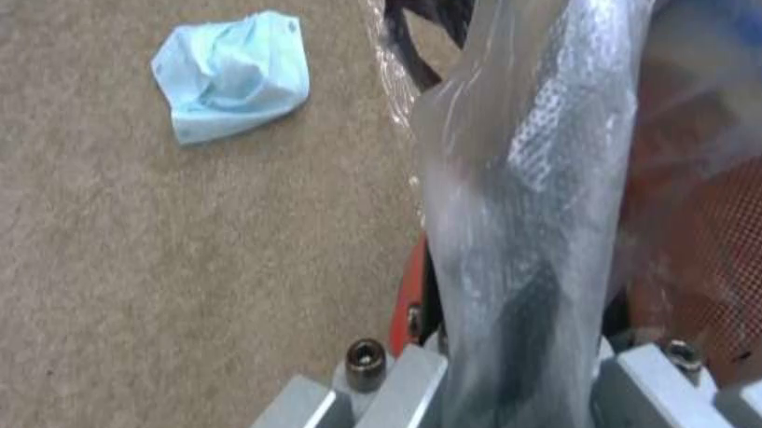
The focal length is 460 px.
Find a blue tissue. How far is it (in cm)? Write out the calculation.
Pixel: (228, 76)
Endpoints: (162, 89), (306, 63)
Size in pixels = √((306 − 162)² + (89 − 63)²) = 146 px
Real size ≈ 12.0 cm
Depth = focal length × real size ÷ size in pixels = 460 × 12.0 ÷ 146 = 37.8 cm
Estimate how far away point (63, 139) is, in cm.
36.6
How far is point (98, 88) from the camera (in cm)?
38.1
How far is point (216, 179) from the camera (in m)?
0.371
